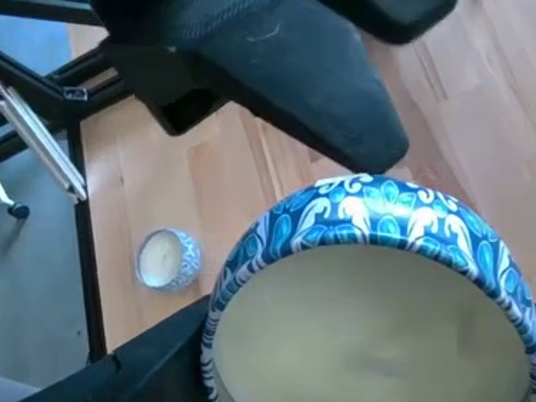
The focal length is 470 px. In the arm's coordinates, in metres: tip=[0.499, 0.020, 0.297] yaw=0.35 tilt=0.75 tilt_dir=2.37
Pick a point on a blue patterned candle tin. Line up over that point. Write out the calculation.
Blue patterned candle tin: at (376, 331)
Where the gripper would land: (371, 311)
Offset right in the image ≈ 0.005 m
Offset up in the image ≈ -0.006 m
Image right, in the arm's axes = (cos(yaw), sin(yaw)) = (cos(0.35), sin(0.35)) = (0.939, 0.343)
Image up, in the arm's axes = (-sin(yaw), cos(yaw)) = (-0.343, 0.939)
Move = offset right × image right + offset up × image up = 0.005 × (0.939, 0.343) + (-0.006) × (-0.343, 0.939) = (0.007, -0.004) m
Goal = tip + move = (0.499, 0.020) + (0.007, -0.004) = (0.506, 0.016) m
Length of the move = √(0.007² + (-0.004)²) = 0.008 m
Already lined up (within 0.02 m)? 0.008 < 0.02, so yes
